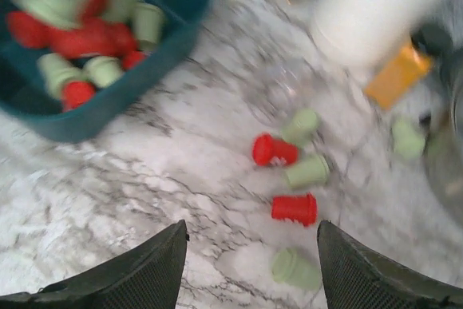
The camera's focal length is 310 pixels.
the red pod located at x=270, y=151, width
A rough figure will do.
=> Something like 3 centimetres.
Measure the red pod located at x=270, y=151 for me, longest side. A rough figure will do.
=> Looks like 5 centimetres.
Camera-to-red pod located at x=270, y=151 range? A rough figure will do.
=> Estimated at 32 centimetres.
